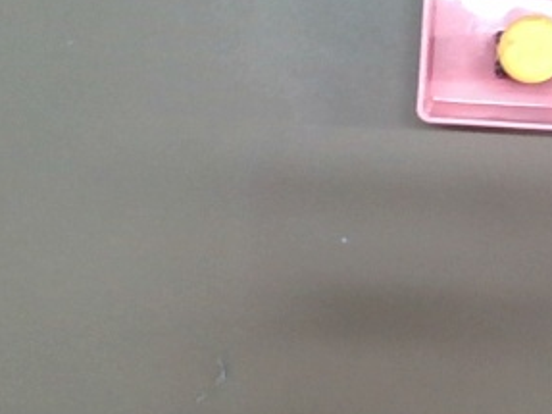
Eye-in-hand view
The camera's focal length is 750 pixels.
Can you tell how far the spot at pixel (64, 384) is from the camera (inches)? 23.8 inches
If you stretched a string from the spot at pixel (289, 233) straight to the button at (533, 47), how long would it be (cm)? 22.3 centimeters
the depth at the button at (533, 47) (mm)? 414 millimeters
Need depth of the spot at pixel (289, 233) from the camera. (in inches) 21.7 inches
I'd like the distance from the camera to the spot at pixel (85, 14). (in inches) 21.5 inches
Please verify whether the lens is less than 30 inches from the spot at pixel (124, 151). Yes
